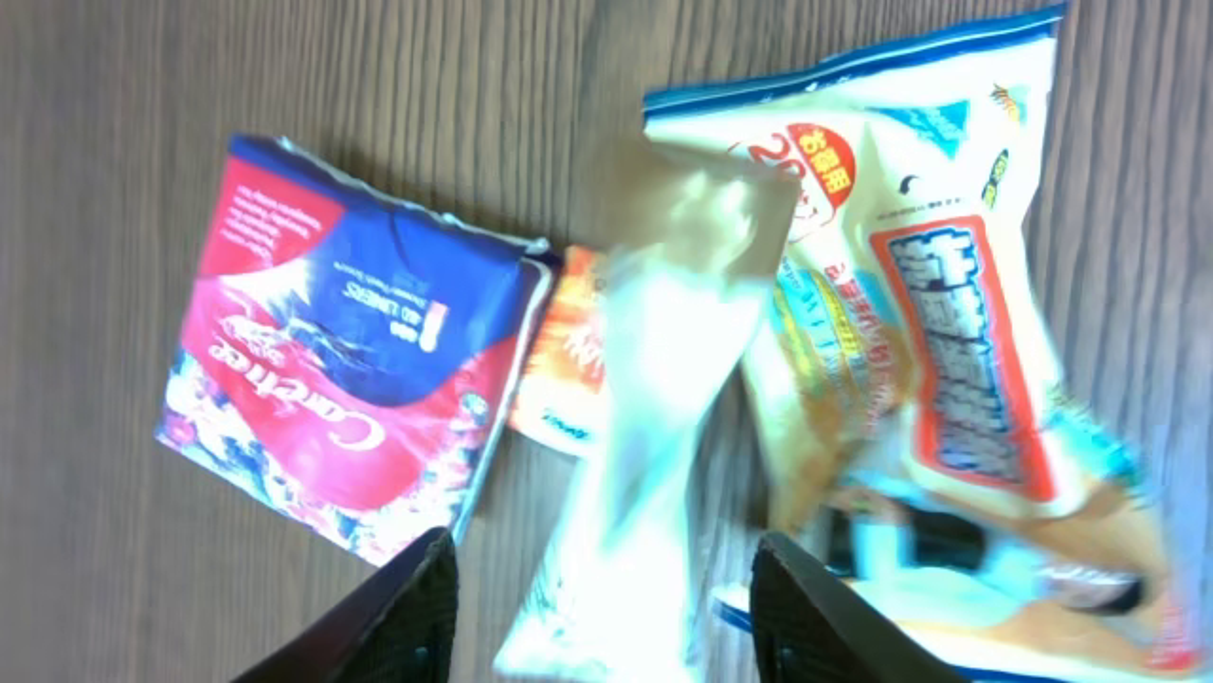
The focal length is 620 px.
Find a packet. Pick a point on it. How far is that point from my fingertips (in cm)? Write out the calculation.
Where the fingertips would meet: pixel (599, 565), depth ≈ 9.5 cm
Packet: pixel (364, 304), depth ≈ 21.3 cm
Forward = object depth - fingertip depth = 21.3 - 9.5 = 11.8 cm
Right of the fingertips ≈ -8.2 cm
Down from the fingertips ≈ -4.7 cm
Total distance = sqrt(forward^2 + right^2 + down^2) = sqrt(11.8^2 + (-8.2)^2 + (-4.7)^2) = 15.1 cm
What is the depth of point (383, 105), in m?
0.27
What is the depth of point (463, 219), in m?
0.27
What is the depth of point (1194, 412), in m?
0.21
